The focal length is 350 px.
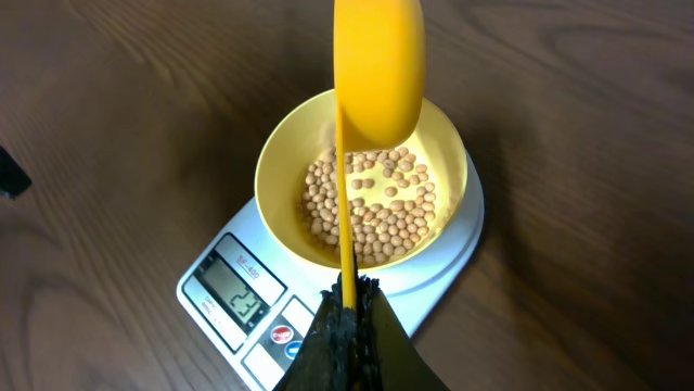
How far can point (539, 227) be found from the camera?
0.246 m

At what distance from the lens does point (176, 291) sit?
0.903ft

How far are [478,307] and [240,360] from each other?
160 mm

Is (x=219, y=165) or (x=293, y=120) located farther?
(x=219, y=165)

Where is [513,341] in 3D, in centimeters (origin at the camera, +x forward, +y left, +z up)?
(21.8, -10.6, -9.2)

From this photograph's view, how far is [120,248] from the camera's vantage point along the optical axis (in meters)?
0.303

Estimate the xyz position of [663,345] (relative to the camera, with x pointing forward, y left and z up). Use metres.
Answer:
(0.204, -0.186, -0.089)

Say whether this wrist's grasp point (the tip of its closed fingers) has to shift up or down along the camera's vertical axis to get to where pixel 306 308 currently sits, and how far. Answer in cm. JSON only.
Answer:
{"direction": "down", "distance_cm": 4.0}

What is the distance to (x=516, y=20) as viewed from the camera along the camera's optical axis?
1.100 feet

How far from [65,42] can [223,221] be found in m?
0.386

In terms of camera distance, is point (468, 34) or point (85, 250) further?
point (468, 34)

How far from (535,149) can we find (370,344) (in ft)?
0.850

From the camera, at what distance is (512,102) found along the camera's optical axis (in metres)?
0.295

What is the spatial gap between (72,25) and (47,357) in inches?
17.22

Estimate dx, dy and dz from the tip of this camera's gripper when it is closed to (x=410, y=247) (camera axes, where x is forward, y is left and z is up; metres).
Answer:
(0.116, -0.040, 0.003)

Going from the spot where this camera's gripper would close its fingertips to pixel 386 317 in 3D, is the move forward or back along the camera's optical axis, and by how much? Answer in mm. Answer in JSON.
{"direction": "back", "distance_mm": 21}

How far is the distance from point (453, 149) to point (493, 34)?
8.09 inches

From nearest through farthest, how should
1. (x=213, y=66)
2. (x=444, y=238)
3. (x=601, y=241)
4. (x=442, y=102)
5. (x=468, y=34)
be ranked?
(x=444, y=238) < (x=601, y=241) < (x=442, y=102) < (x=468, y=34) < (x=213, y=66)

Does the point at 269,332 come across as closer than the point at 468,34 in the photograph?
Yes

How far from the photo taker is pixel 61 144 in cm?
37.6

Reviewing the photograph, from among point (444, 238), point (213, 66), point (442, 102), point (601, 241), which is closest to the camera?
point (444, 238)

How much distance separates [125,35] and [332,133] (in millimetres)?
374

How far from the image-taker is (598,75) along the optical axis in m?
0.292

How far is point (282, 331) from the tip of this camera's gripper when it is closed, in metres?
0.150

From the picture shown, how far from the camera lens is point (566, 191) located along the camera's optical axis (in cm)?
25.3

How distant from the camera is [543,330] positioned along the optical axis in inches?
8.59

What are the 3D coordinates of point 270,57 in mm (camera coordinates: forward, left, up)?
(376, 78, 146)
